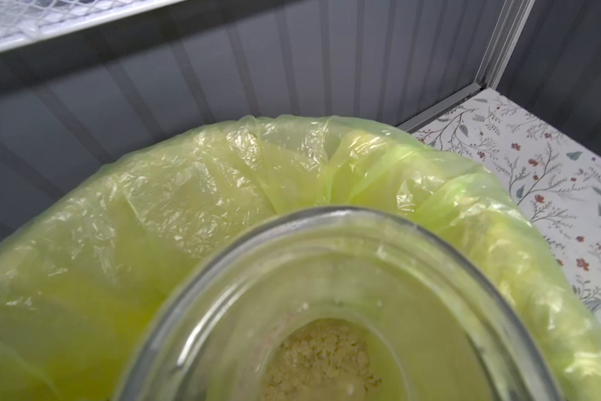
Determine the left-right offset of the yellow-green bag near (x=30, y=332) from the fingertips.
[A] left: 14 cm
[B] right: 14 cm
[A] left: 14 cm
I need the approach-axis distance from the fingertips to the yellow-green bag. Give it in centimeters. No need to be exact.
3 cm
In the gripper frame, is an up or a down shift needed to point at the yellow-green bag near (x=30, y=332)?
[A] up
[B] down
[B] down
